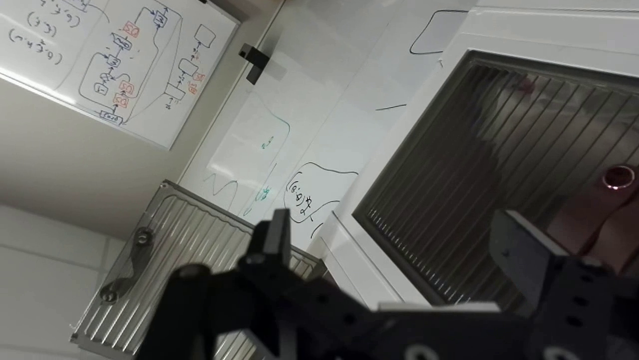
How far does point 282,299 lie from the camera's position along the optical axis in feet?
0.313

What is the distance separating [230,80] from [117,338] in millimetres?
2301

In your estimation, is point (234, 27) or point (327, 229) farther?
point (234, 27)

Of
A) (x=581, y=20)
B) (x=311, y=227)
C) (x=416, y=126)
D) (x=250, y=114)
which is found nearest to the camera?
(x=581, y=20)

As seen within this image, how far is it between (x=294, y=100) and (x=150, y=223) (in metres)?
1.256

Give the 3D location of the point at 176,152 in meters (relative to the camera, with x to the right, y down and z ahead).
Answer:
(-1.022, -0.198, 2.633)

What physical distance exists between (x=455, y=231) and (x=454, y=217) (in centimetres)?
1.3

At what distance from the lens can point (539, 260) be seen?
0.421 feet

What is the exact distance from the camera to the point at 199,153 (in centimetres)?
260.0

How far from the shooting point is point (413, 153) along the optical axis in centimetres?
36.8

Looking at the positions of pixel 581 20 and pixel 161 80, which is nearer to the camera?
pixel 581 20

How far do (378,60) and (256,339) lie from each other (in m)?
1.146

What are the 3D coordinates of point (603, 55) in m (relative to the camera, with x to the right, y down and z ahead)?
(0.195, -0.086, 0.251)

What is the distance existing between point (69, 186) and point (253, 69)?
1.533 metres

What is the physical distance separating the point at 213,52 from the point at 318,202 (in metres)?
1.723

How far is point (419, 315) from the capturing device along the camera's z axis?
0.309 ft

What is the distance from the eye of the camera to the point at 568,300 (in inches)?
3.60

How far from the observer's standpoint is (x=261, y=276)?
10.7cm

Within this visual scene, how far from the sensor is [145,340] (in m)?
0.084

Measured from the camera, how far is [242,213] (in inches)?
58.23

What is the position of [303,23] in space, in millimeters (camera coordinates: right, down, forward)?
(-81, -829, 1934)

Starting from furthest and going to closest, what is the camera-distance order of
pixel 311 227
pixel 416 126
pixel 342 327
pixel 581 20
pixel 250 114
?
pixel 250 114
pixel 311 227
pixel 416 126
pixel 581 20
pixel 342 327

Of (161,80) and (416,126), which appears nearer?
(416,126)
